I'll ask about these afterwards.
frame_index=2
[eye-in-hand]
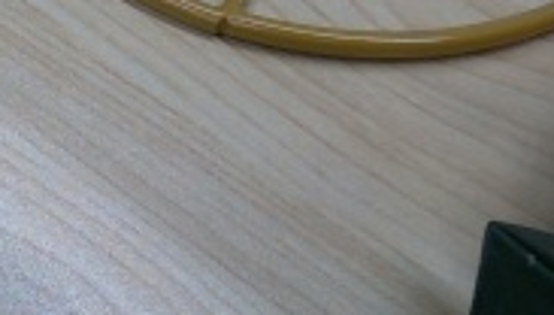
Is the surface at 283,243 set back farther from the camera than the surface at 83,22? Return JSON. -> {"value": false}
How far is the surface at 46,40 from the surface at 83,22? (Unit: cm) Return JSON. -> {"value_cm": 0.9}
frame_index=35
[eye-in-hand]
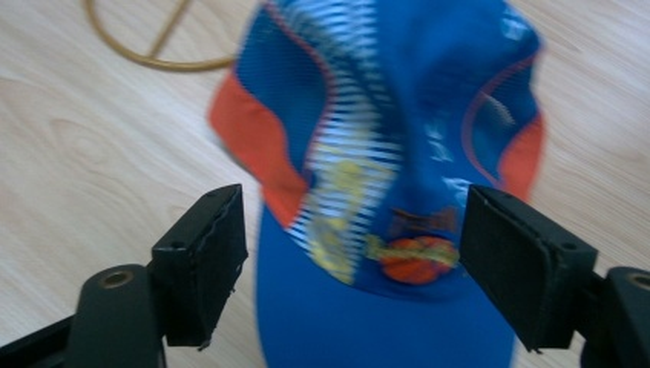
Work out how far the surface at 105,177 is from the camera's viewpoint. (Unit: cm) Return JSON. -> {"value_cm": 20.2}
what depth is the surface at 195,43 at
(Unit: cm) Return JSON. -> {"value_cm": 23.6}
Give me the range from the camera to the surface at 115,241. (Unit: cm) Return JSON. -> {"value_cm": 19.1}
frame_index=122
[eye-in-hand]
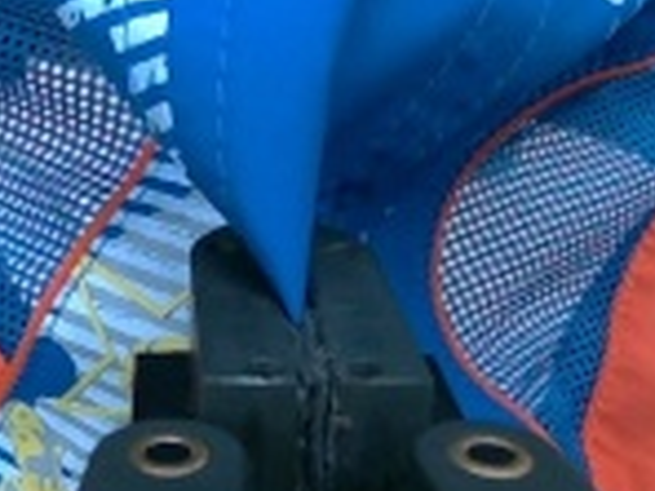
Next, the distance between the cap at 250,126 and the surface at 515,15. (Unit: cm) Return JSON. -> {"value_cm": 3.5}
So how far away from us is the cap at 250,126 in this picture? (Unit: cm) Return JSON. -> {"value_cm": 9.4}
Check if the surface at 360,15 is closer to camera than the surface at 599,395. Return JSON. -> {"value": true}
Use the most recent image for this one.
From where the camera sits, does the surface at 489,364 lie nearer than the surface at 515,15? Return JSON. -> {"value": false}
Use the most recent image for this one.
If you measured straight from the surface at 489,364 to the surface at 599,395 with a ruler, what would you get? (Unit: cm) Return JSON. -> {"value_cm": 1.8}
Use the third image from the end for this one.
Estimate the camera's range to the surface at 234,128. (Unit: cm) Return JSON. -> {"value_cm": 12.2}
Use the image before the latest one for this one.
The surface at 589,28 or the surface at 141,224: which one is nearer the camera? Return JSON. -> {"value": "surface at 141,224"}
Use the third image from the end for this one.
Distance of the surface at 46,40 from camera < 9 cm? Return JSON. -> {"value": false}
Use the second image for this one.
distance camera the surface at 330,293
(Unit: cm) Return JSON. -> {"value_cm": 18.1}
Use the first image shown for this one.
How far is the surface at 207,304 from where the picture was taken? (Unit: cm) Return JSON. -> {"value_cm": 10.2}
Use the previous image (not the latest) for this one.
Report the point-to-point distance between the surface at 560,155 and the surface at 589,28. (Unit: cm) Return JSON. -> {"value_cm": 12.2}
